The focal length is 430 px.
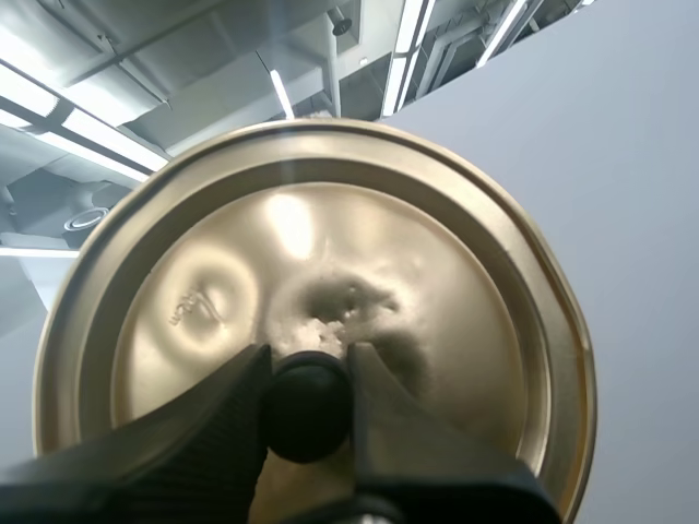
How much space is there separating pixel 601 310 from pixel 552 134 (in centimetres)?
14.6

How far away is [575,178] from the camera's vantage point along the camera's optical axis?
1.117ft

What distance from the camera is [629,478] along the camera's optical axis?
0.289m

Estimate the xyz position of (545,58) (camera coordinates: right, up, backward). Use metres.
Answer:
(0.161, 0.167, -0.357)

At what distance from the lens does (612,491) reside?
29.0 cm

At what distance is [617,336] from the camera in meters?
0.313

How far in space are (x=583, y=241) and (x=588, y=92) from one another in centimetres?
12.6

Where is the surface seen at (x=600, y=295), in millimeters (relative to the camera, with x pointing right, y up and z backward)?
(186, -30, -321)

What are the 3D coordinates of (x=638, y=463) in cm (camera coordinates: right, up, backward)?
(19.4, -14.3, -29.0)

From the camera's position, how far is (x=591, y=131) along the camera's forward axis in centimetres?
34.4

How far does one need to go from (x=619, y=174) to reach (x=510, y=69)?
124 mm

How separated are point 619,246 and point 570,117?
11.2 centimetres

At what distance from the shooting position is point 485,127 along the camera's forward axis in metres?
0.352

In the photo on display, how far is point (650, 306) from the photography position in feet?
1.020

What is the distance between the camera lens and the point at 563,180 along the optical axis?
0.341 metres

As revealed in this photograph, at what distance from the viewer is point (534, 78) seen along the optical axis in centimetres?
35.6

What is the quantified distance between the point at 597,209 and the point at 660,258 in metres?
0.056
